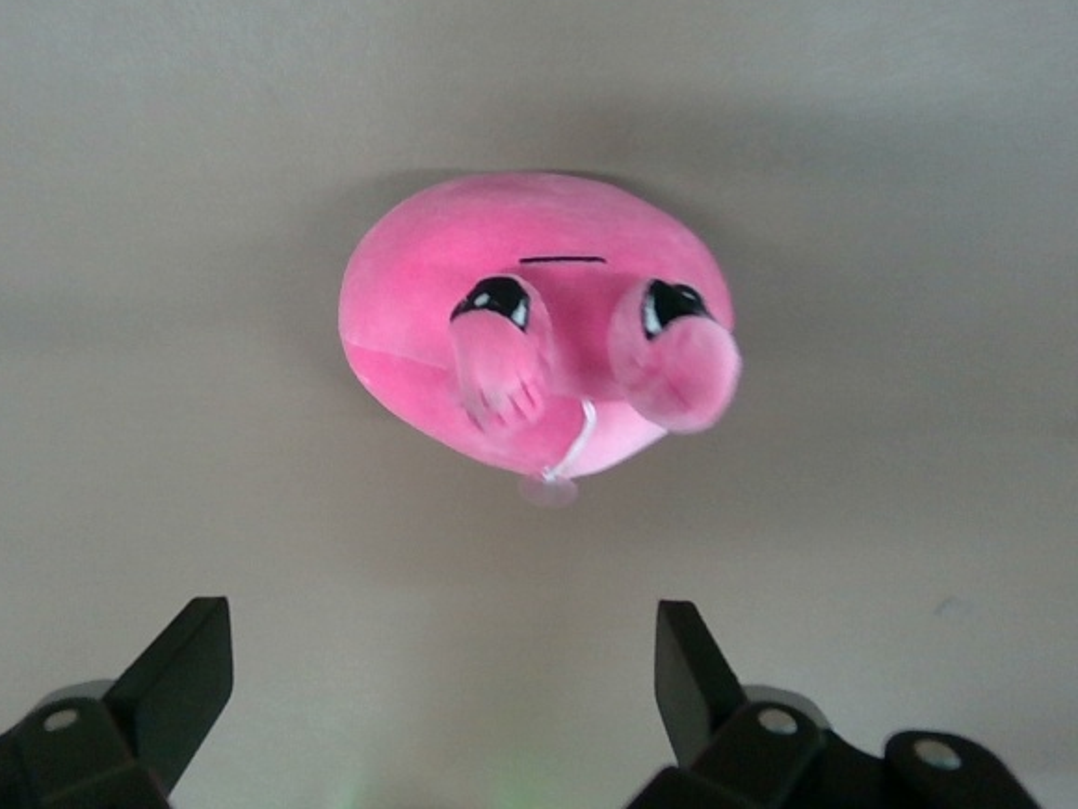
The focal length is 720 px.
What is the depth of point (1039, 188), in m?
0.417
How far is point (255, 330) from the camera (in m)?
0.432
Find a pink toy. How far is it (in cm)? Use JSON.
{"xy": [534, 317], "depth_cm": 25.0}
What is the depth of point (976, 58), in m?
0.388
